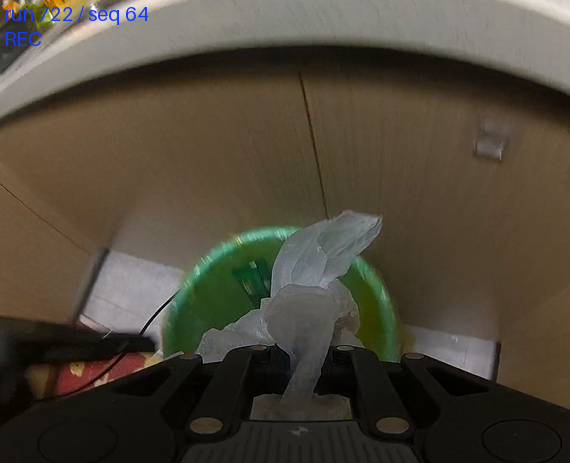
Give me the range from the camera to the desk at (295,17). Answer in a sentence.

The desk at (295,17) lies at roughly 17.7 centimetres from the camera.

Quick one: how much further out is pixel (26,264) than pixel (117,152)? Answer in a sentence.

Behind pixel (117,152), at a greater camera distance, sits pixel (26,264), by 35.4 centimetres.

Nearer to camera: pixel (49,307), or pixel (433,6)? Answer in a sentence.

Of pixel (49,307) and pixel (433,6), the camera is closer to pixel (433,6).

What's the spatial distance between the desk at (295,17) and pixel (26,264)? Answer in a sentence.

Between the desk at (295,17) and pixel (26,264), the distance is 108.0 centimetres.

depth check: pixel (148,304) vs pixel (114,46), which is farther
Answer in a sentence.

Between pixel (148,304) and pixel (114,46), the one lying at greater depth is pixel (148,304).

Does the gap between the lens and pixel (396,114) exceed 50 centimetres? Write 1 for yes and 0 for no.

0

